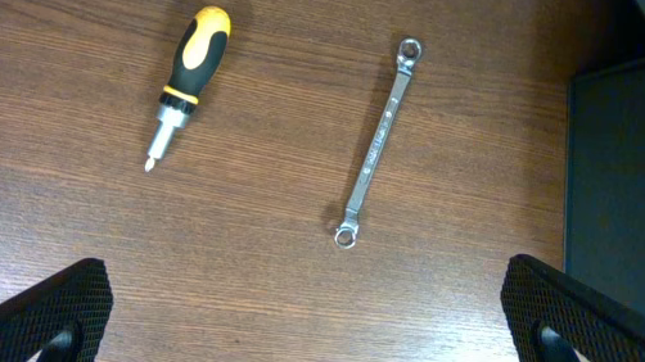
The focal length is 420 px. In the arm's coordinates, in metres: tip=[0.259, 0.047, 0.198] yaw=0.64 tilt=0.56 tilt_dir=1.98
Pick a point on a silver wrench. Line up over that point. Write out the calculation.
Silver wrench: at (377, 144)
Going straight down, the gripper lands at: (266, 203)
Offset right in the image ≈ 0.080 m
Offset up in the image ≈ 0.044 m
Image right, in the arm's axes = (cos(yaw), sin(yaw)) = (cos(0.64), sin(0.64)) = (0.802, 0.597)
Image up, in the arm's axes = (-sin(yaw), cos(yaw)) = (-0.597, 0.802)
Move = offset right × image right + offset up × image up = 0.080 × (0.802, 0.597) + 0.044 × (-0.597, 0.802) = (0.038, 0.083) m
Target = tip + move = (0.259, 0.047) + (0.038, 0.083) = (0.297, 0.130) m
Length of the move = √(0.038² + 0.083²) = 0.091 m
Lined up to begin with (within 0.02 m)? 0.091 ≥ 0.02, so no
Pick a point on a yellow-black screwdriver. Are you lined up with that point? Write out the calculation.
Yellow-black screwdriver: at (192, 80)
Going straight down, the gripper lands at: (266, 203)
Offset right in the image ≈ -0.052 m
Offset up in the image ≈ 0.084 m
Image right, in the arm's axes = (cos(yaw), sin(yaw)) = (cos(0.64), sin(0.64)) = (0.802, 0.597)
Image up, in the arm's axes = (-sin(yaw), cos(yaw)) = (-0.597, 0.802)
Move = offset right × image right + offset up × image up = -0.052 × (0.802, 0.597) + 0.084 × (-0.597, 0.802) = (-0.092, 0.036) m
Target = tip + move = (0.259, 0.047) + (-0.092, 0.036) = (0.167, 0.083) m
Length of the move = √((-0.092)² + 0.036²) = 0.099 m
Lined up (within 0.02 m)? 0.099 ≥ 0.02, so no
